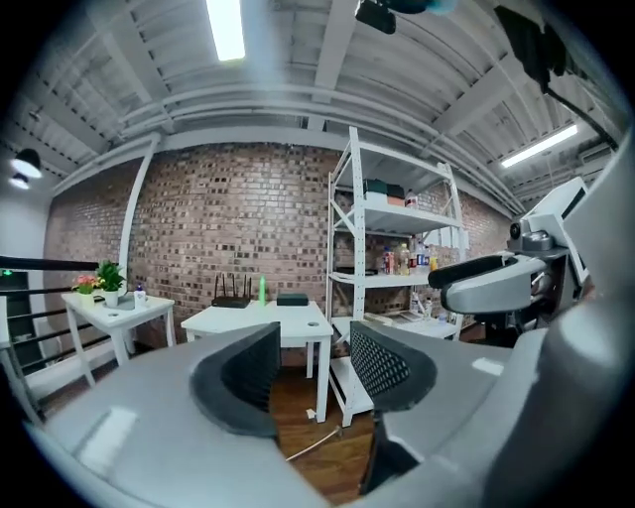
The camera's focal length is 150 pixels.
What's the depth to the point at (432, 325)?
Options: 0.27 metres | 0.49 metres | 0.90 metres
0.90 metres
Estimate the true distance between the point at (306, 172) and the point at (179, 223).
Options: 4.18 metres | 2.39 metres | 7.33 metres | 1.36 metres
1.36 metres
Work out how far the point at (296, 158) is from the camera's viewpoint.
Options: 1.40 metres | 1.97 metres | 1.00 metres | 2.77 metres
1.40 metres
